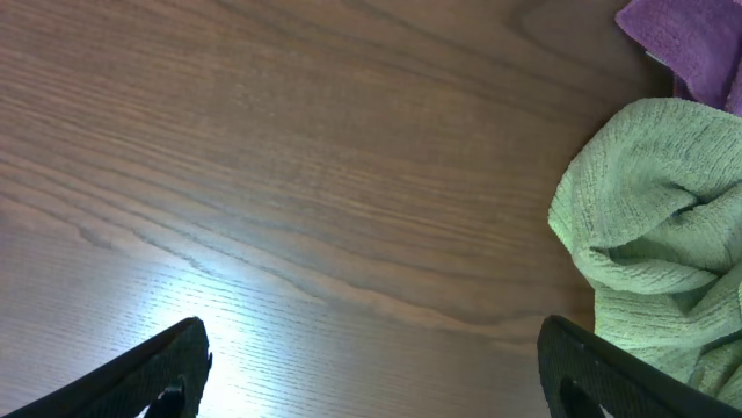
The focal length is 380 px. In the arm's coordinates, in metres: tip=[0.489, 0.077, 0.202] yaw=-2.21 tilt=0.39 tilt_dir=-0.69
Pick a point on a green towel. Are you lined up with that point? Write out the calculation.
Green towel: pixel (645, 214)
Spot straight below the gripper: (363, 239)
Error right in the image ≈ 0.204 m
Error up in the image ≈ 0.023 m
Image right, in the arm's axes = (cos(yaw), sin(yaw)) = (cos(-2.21), sin(-2.21)) = (-0.597, -0.803)
Image up, in the arm's axes = (-sin(yaw), cos(yaw)) = (0.803, -0.597)
Move = error right × image right + error up × image up = 0.204 × (-0.597, -0.803) + 0.023 × (0.803, -0.597) = (-0.103, -0.178) m
Target = tip + move = (0.489, 0.077) + (-0.103, -0.178) = (0.386, -0.101) m
Distance to move = √((-0.103)² + (-0.178)²) = 0.206 m
Lined up (within 0.02 m)? 0.206 ≥ 0.02, so no
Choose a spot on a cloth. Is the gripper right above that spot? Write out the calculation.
Cloth: pixel (686, 30)
Spot straight below the gripper: (363, 239)
Error right in the image ≈ 0.239 m
Error up in the image ≈ 0.158 m
Image right, in the arm's axes = (cos(yaw), sin(yaw)) = (cos(-2.21), sin(-2.21)) = (-0.597, -0.803)
Image up, in the arm's axes = (-sin(yaw), cos(yaw)) = (0.803, -0.597)
Move = error right × image right + error up × image up = 0.239 × (-0.597, -0.803) + 0.158 × (0.803, -0.597) = (-0.016, -0.286) m
Target = tip + move = (0.489, 0.077) + (-0.016, -0.286) = (0.473, -0.209) m
Distance to move = √((-0.016)² + (-0.286)²) = 0.286 m
Lined up (within 0.02 m)? 0.286 ≥ 0.02, so no
